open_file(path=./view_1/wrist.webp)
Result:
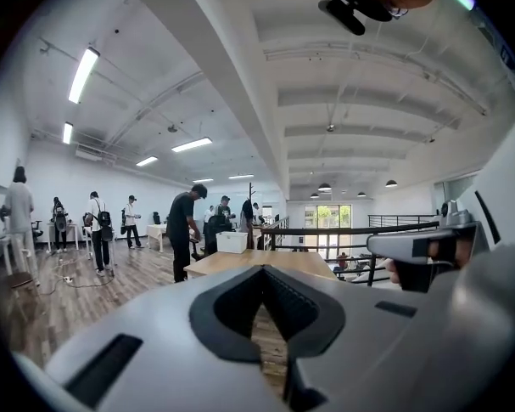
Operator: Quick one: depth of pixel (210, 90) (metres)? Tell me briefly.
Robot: 1.79 m or so.
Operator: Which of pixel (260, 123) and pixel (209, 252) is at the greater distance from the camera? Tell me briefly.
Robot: pixel (209, 252)
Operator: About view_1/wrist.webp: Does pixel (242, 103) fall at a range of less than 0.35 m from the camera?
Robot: no
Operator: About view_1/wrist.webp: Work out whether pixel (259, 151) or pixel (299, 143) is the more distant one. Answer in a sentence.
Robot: Pixel (299, 143) lies farther out.
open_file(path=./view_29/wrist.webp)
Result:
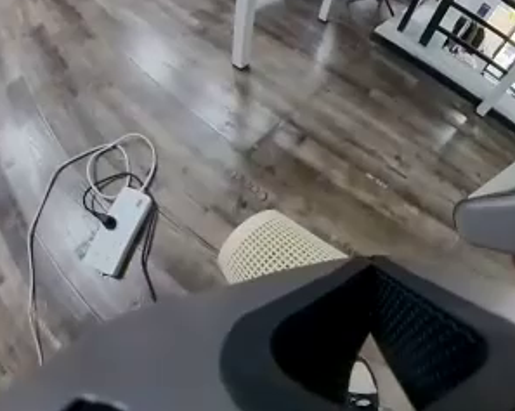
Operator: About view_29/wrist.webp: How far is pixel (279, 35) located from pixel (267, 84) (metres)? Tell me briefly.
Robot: Best guess: 0.38 m.
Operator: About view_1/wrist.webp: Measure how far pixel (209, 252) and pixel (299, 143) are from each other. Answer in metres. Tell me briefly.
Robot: ~4.00 m
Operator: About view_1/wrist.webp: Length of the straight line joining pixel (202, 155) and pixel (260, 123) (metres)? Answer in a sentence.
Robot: It comes to 4.03 m.
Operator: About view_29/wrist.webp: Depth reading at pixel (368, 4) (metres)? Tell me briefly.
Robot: About 1.42 m.
